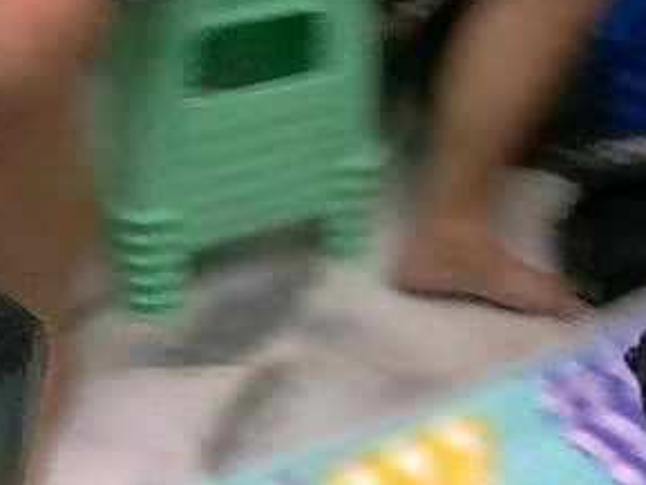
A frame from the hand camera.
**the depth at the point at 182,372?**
~104.3 centimetres

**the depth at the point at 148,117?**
~88.6 centimetres

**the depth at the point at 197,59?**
~89.4 centimetres

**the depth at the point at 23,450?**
~9.6 centimetres

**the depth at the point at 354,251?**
~114.8 centimetres

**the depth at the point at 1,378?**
~8.4 centimetres

